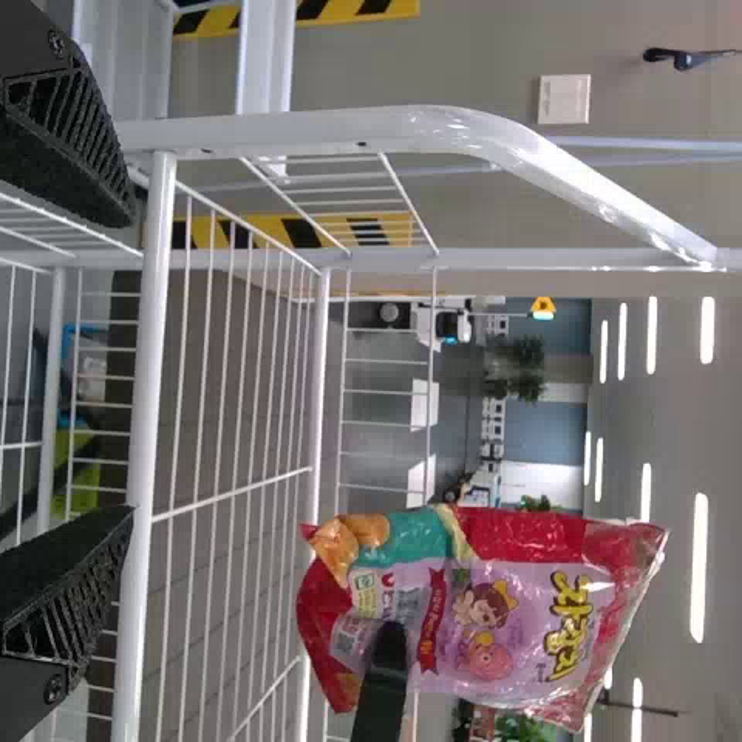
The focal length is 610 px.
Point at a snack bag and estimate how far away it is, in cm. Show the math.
Pixel: (517, 603)
Edges: (297, 600), (628, 626)
Apparent size = sqrt((628 - 297)^2 + (626 - 600)^2) = 332 px
Physical size ≈ 21.1 cm
Distance from the camera = focal length * physical size / apparent size = 610 * 21.1 / 332 = 38.8 cm
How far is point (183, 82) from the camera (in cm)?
172.0
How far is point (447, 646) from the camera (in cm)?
36.9
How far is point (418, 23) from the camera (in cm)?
158.4
